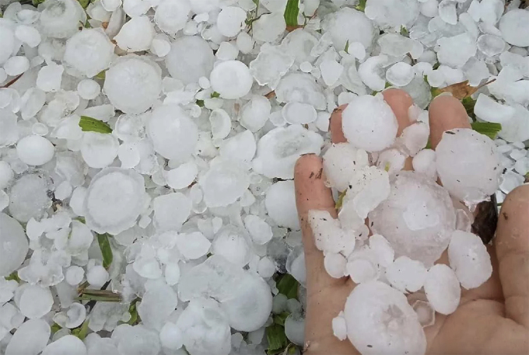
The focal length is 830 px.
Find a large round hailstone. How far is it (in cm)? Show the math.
Pixel: (415, 217)
Endpoints: (401, 172), (429, 266)
Apparent span = √((429 − 401)² + (266 − 172)²) = 98 px
Real span ≈ 4.2 cm
Depth = focal length × real span / apparent span = 830 × 4.2 / 98 = 35.6 cm
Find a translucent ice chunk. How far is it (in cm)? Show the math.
Pixel: (467, 165)
Endpoints: (453, 130), (482, 200)
Apparent span = √((482 − 453)² + (200 − 130)²) = 76 px
Real span ≈ 3.3 cm
Depth = focal length × real span / apparent span = 830 × 3.3 / 76 = 36.0 cm
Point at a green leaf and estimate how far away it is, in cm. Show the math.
Pixel: (105, 249)
Endpoints: (103, 234), (107, 269)
Apparent span = √((107 − 103)² + (269 − 234)²) = 35 px
Real span ≈ 1.7 cm
Depth = focal length × real span / apparent span = 830 × 1.7 / 35 = 40.3 cm
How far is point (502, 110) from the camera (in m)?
0.40
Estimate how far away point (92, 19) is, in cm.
41.9
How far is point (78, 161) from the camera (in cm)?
40.0
